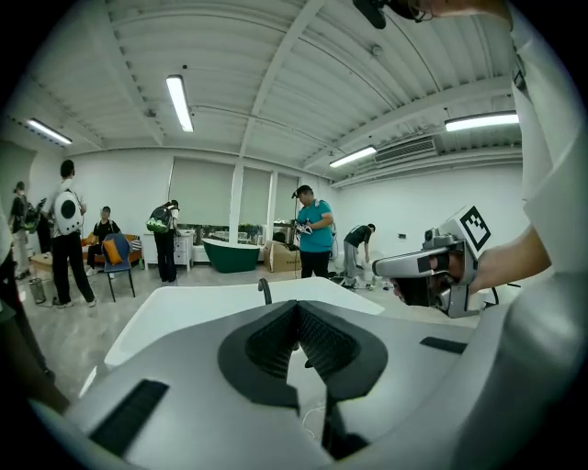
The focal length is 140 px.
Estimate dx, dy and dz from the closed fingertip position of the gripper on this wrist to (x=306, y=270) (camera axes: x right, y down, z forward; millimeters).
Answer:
(147, 436, 1741)

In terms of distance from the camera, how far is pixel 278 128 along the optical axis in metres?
2.138

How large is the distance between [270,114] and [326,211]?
178.9 cm

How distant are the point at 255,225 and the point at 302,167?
2.005 meters

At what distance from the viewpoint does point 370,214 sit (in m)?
3.517

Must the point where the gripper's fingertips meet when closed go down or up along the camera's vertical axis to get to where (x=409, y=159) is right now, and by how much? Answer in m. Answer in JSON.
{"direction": "up", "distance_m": 1.571}

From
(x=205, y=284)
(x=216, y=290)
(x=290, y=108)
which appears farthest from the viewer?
(x=205, y=284)

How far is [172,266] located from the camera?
1.754m

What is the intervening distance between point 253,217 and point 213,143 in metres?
1.968

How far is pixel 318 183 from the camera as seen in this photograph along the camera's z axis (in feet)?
13.450

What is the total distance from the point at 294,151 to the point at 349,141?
134.1cm

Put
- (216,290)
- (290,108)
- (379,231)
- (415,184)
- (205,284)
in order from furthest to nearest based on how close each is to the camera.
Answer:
(379,231)
(415,184)
(205,284)
(290,108)
(216,290)

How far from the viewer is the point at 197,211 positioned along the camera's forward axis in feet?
9.191

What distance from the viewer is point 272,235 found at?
360.8 cm

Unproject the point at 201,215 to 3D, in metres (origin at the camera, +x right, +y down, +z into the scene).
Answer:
(-2.171, -0.452, 2.858)

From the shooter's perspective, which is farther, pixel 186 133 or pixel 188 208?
pixel 188 208

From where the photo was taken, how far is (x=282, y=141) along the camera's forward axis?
2.586 metres

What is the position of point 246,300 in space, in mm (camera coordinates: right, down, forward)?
(-375, 514, 985)

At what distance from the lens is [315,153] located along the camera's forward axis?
3.020 metres

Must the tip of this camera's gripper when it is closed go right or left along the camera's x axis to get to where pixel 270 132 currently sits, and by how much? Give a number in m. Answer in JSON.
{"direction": "left", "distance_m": 0.471}

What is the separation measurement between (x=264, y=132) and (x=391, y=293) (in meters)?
3.777

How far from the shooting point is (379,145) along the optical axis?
2.205m

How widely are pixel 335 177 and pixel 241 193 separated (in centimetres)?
281.8

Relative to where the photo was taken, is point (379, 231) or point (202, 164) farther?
point (379, 231)

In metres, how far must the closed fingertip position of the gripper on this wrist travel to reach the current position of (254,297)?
1.063

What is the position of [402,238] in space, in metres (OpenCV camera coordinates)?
(2.521, 0.085, 2.767)

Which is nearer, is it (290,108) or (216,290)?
(216,290)
